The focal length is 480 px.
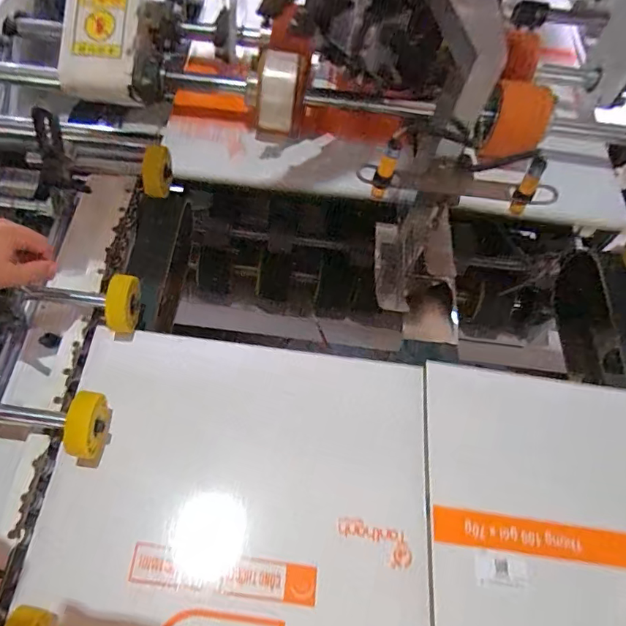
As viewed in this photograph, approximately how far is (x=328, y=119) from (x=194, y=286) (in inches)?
20.17

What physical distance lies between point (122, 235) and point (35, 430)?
349mm

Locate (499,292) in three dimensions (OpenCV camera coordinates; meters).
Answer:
(0.444, -0.043, 1.250)

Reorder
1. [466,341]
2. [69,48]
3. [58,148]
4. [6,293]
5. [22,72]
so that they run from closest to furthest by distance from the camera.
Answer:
[6,293], [58,148], [69,48], [22,72], [466,341]

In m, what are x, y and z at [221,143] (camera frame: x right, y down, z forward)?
(-0.186, -0.327, 0.976)

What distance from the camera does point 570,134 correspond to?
1009mm

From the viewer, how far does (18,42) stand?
4.147 feet

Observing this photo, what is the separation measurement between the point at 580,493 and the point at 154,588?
67.2 cm

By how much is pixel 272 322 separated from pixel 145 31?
26.85 inches

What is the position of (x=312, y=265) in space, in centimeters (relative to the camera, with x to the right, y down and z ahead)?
(-0.8, -10.9, 119.3)

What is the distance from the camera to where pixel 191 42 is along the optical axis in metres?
1.008

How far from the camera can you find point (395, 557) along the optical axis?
542 millimetres

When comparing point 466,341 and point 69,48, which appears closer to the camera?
point 69,48

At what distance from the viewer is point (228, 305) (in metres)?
1.271

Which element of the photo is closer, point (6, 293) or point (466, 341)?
point (6, 293)

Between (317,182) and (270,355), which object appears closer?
(270,355)

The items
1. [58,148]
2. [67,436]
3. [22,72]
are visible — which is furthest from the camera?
[22,72]

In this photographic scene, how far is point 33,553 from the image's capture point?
1.563 feet

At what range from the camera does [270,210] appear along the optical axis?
3.691 ft

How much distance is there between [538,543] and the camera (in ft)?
1.897

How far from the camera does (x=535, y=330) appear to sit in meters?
1.286

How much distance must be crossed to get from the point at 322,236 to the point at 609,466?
0.703 m

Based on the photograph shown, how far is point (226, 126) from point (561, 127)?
0.626 m
